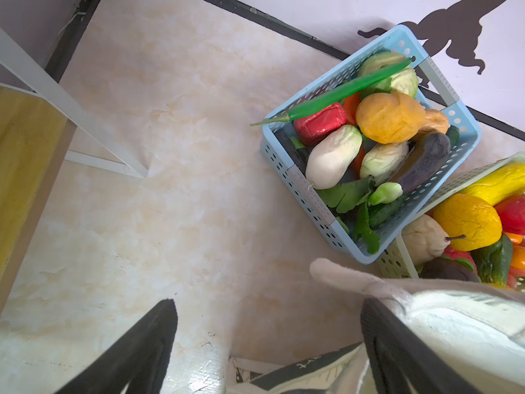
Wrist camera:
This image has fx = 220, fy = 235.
Q1. Should you shift left or right to be lined up with the light blue basket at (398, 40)?
A1. Right

Q2. How far is the fingertip position from the food at (465, 215)? In cm, please.
A2. 32.6 centimetres

Q3. Depth to the light blue basket, please. In cm, please.
A3. 35.0 centimetres

